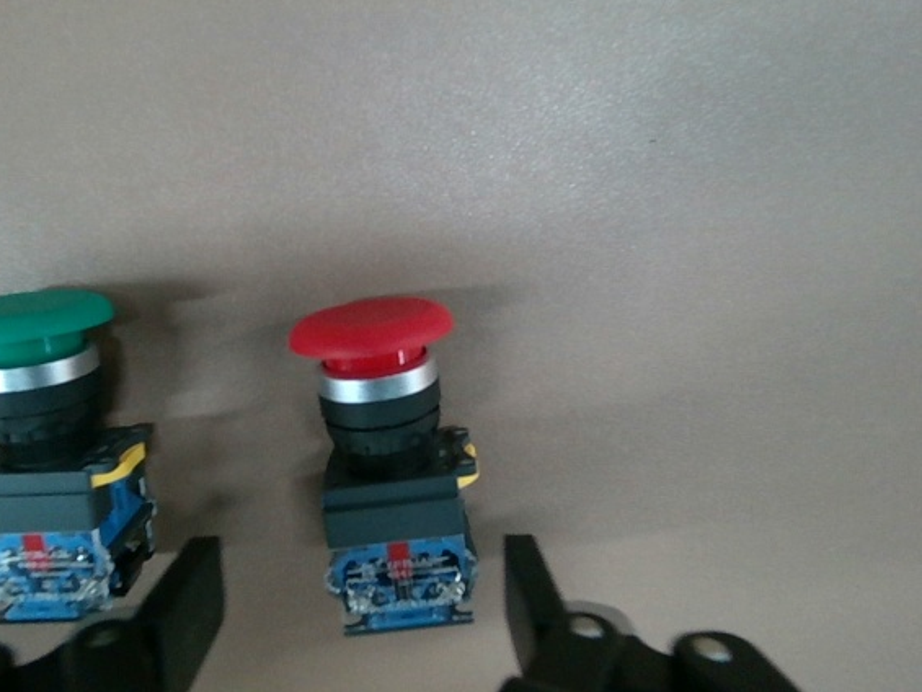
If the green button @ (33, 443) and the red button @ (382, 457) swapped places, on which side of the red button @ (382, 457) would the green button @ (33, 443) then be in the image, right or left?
right
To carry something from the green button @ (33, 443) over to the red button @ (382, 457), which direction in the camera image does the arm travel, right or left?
right
